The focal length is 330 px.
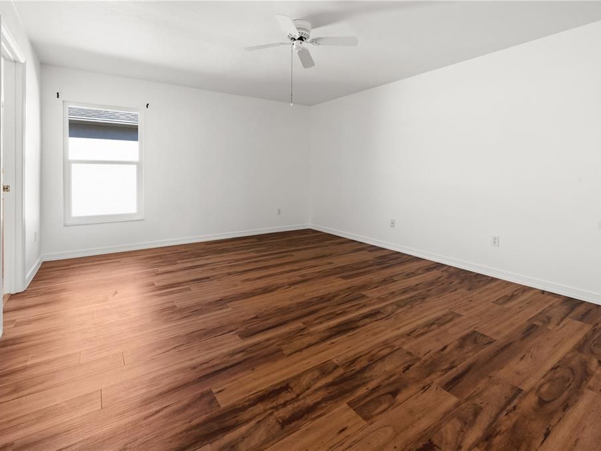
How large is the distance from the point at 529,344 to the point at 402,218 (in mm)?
2738

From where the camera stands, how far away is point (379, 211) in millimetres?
5250

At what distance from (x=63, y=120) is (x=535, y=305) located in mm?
5685

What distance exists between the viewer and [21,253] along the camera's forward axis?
303 centimetres

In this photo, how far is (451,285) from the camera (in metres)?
3.47

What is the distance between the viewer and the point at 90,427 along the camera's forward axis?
146 cm

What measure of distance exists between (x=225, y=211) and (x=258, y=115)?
5.95ft

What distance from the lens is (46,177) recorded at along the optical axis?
4181 millimetres

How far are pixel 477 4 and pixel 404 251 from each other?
307 cm

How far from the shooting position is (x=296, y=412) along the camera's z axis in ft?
5.19

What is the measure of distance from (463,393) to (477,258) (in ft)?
8.47

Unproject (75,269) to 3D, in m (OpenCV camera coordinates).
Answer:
(-2.63, 0.51, 3.86)

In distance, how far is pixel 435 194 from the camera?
4411 millimetres

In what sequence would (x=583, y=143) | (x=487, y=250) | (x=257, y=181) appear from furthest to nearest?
1. (x=257, y=181)
2. (x=487, y=250)
3. (x=583, y=143)

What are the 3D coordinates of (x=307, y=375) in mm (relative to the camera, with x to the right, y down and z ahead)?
(41, 850, 1886)

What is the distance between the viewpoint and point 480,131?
3.84 m

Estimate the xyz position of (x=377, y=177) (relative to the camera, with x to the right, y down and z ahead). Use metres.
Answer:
(1.21, -0.76, 5.24)

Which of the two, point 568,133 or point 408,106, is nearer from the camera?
point 568,133

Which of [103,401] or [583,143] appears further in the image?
[583,143]

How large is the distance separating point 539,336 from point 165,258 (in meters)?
4.07

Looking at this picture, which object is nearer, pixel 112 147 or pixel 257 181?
pixel 112 147

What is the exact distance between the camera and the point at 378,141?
5164mm

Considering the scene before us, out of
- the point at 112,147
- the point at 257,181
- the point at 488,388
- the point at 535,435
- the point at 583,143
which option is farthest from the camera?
the point at 257,181
